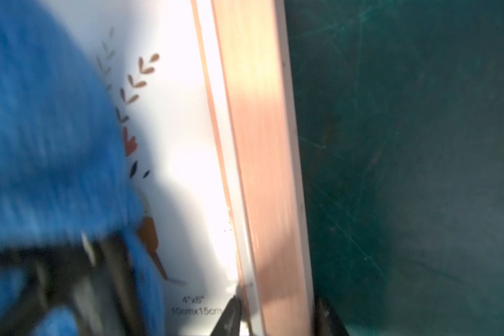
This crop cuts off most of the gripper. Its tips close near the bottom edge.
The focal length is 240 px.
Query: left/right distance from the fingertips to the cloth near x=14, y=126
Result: left by 5.5 cm
